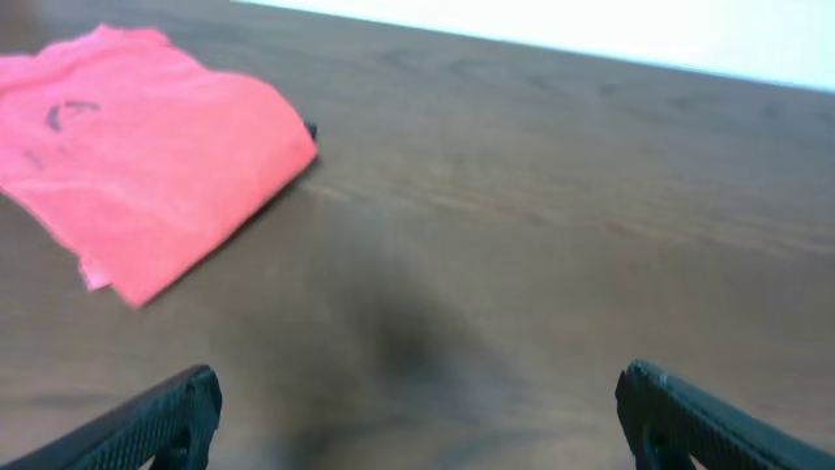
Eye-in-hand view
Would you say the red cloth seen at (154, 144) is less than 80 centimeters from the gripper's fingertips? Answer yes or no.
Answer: yes
